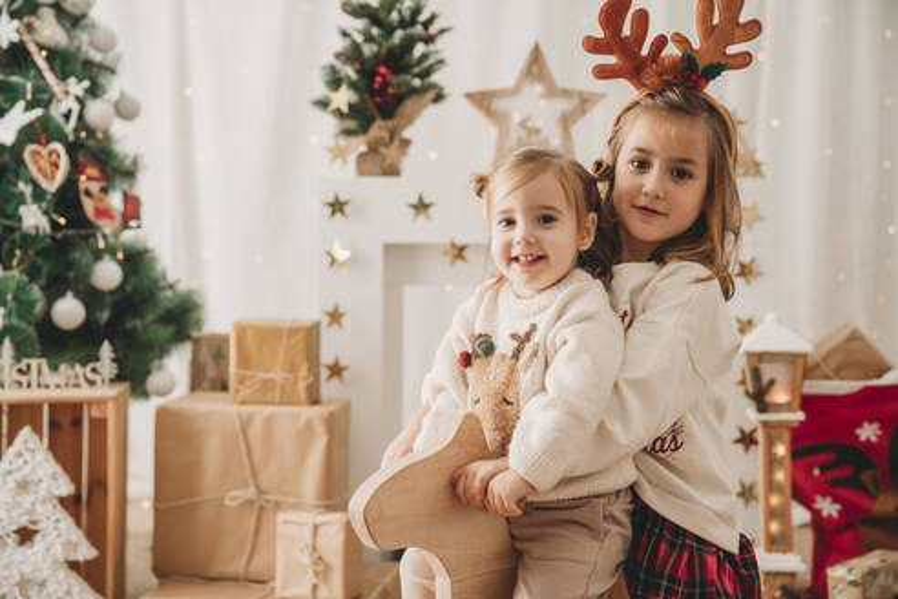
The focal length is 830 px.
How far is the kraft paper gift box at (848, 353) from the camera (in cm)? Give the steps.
Opposite edges: (805, 366), (892, 366)
Actual span ≈ 24.2 cm
Span in the image = 892 - 805 = 87 px
Depth = focal length · actual span / span in the image = 830 · 24.2 / 87 = 230.9 cm
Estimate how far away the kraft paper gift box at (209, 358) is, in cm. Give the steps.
Opposite edges: (210, 332), (208, 392)
Actual span ≈ 18.9 cm
Span in the image = √((210 - 208)² + (392 - 332)²) = 60 px
Depth = focal length · actual span / span in the image = 830 · 18.9 / 60 = 261.4 cm
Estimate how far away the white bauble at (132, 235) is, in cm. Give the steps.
Opposite edges: (119, 238), (147, 235)
Actual span ≈ 8.7 cm
Span in the image = √((147 - 119)² + (238 - 235)²) = 28 px
Depth = focal length · actual span / span in the image = 830 · 8.7 / 28 = 257.9 cm
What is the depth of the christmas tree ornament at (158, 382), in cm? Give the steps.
Opposite edges: (146, 382), (175, 382)
Actual span ≈ 8.9 cm
Span in the image = 175 - 146 = 29 px
Depth = focal length · actual span / span in the image = 830 · 8.9 / 29 = 254.7 cm
